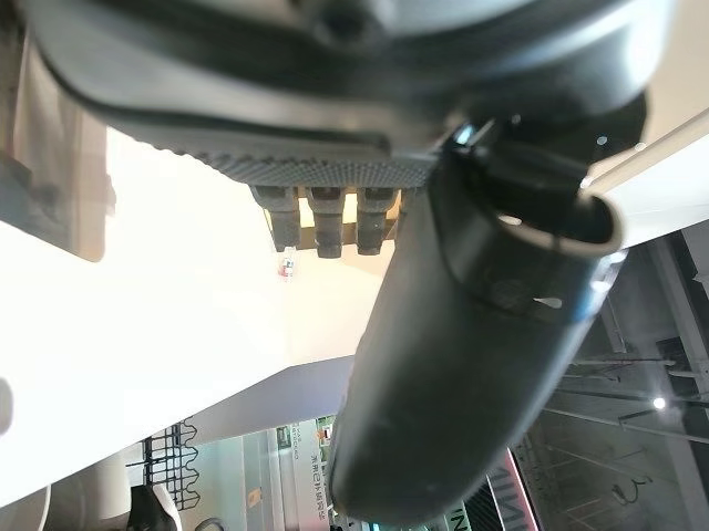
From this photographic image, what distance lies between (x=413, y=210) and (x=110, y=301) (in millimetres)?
192

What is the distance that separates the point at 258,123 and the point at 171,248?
267mm

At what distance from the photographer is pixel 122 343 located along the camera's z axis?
7.49 inches

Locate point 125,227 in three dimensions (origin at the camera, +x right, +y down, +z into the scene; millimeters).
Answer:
(-150, -33, 210)

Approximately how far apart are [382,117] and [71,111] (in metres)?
0.199

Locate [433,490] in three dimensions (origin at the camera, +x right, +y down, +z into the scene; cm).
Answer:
(1.6, 5.2, 8.4)

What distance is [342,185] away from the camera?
0.073 metres

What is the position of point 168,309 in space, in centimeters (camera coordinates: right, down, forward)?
(-15.3, 2.2, 26.0)

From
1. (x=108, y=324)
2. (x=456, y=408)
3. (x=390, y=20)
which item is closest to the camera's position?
(x=390, y=20)

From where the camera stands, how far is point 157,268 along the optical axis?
0.247 m

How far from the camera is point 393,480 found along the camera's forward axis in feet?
0.284

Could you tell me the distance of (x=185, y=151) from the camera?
6.0 cm

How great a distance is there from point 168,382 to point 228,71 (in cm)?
25.6

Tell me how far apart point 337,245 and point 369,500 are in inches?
3.30

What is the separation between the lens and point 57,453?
13.4 cm

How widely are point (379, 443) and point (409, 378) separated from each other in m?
0.023

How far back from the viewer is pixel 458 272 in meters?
0.054

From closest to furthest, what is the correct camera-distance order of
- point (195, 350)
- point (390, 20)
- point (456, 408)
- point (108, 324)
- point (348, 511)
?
point (390, 20), point (456, 408), point (348, 511), point (108, 324), point (195, 350)

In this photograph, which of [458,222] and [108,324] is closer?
[458,222]

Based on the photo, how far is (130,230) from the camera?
21.4cm

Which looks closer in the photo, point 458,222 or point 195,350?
point 458,222

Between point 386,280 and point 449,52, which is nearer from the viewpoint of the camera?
point 449,52

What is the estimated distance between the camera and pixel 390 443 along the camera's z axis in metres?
0.078
